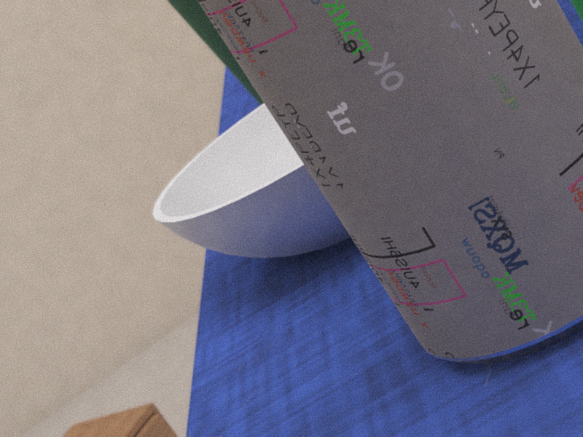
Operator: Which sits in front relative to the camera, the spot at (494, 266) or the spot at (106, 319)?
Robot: the spot at (494, 266)
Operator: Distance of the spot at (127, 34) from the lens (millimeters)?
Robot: 3231 mm
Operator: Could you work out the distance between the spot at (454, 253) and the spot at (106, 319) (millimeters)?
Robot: 3156 mm
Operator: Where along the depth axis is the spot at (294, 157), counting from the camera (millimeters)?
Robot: 469 mm
